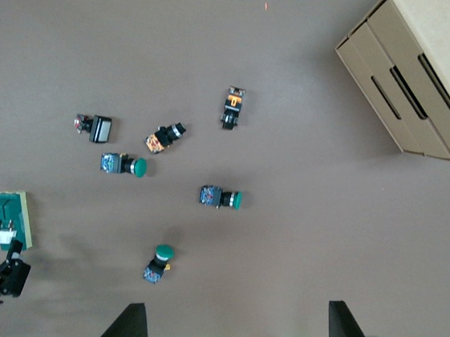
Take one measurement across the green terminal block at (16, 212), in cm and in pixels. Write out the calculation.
Actual size ~ 9.5 cm
Opposite edges: (16, 192), (16, 239)
Apparent size = 239 - 192 = 47 px
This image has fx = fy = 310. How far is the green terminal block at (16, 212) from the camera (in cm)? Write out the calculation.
Distance = focal length * actual size / apparent size = 310 * 9.5 / 47 = 62.7 cm
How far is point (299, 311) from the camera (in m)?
0.691
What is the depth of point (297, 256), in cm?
66.2
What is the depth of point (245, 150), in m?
0.613
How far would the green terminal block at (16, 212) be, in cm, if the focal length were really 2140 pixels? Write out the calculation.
Distance = focal length * actual size / apparent size = 2140 * 9.5 / 47 = 432.6 cm
